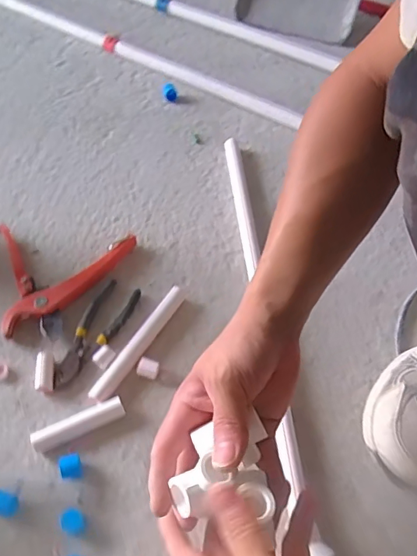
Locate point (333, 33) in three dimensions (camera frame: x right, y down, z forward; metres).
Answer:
(0.231, -0.456, 0.967)

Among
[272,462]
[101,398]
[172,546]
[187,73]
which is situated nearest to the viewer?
[172,546]

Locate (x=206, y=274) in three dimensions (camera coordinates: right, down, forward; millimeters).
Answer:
(-4, -2, 632)

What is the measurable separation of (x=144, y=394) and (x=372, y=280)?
0.336m

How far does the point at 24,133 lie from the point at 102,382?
48.2cm

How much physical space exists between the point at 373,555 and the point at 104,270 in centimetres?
43.9

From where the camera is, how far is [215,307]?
603 millimetres

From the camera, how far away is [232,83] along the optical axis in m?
0.889

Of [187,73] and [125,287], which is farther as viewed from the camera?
[187,73]

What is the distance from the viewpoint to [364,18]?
0.961 meters

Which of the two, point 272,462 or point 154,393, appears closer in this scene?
point 272,462

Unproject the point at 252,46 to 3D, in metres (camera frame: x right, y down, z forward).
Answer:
(0.079, -0.437, 0.963)

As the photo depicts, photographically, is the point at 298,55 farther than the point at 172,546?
Yes

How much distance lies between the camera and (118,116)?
2.681ft

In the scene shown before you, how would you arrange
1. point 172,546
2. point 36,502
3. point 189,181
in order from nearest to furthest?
1. point 172,546
2. point 36,502
3. point 189,181

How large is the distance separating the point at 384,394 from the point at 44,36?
90.7 centimetres

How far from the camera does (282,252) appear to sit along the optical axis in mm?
387

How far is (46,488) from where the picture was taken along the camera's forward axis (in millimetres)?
442

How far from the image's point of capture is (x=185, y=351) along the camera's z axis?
555 millimetres

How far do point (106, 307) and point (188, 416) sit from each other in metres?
0.281

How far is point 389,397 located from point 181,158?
0.477 meters

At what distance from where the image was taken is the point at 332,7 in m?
0.966

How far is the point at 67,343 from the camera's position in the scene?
545 mm
